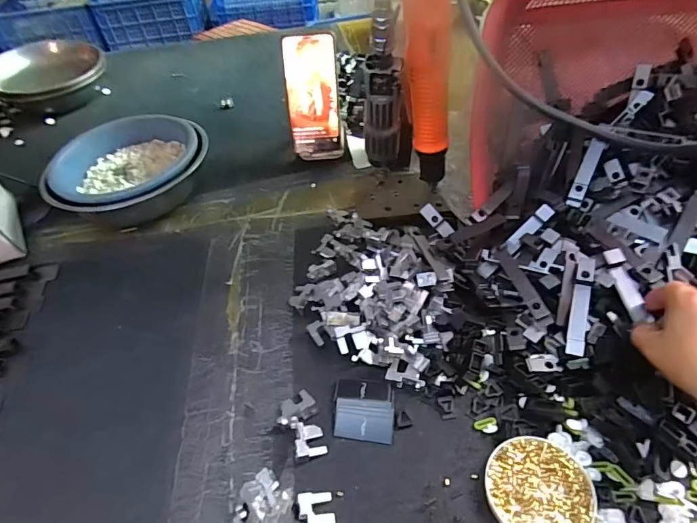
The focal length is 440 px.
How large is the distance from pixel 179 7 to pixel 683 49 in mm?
2357

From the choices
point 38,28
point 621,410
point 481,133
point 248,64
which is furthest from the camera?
point 38,28

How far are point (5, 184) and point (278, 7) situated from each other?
6.496 feet

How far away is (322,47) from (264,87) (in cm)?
27.0

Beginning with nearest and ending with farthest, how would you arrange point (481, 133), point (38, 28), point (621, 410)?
point (621, 410) < point (481, 133) < point (38, 28)

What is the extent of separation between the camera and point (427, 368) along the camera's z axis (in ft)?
1.36

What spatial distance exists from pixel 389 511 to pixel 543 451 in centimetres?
13.2

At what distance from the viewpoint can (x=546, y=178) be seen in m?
0.53

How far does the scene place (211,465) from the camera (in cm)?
38.2

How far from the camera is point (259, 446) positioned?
39.1cm

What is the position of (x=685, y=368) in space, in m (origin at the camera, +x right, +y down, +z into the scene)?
(0.237, 0.075, 0.312)

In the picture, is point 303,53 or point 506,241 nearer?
point 506,241

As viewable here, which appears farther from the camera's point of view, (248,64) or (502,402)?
(248,64)

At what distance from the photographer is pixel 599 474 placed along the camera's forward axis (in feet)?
1.11

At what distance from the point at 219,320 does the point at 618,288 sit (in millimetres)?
407

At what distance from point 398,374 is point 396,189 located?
277 millimetres

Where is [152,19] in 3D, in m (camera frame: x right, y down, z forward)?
(-0.983, -1.212, 2.226)

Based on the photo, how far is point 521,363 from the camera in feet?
1.30

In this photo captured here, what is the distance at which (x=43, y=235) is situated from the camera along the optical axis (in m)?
0.64

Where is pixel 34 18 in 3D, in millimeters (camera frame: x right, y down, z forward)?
(-1537, -1190, 2179)

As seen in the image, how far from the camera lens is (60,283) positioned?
56.0 centimetres

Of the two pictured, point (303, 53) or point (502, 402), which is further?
point (303, 53)

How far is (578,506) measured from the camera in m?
0.33
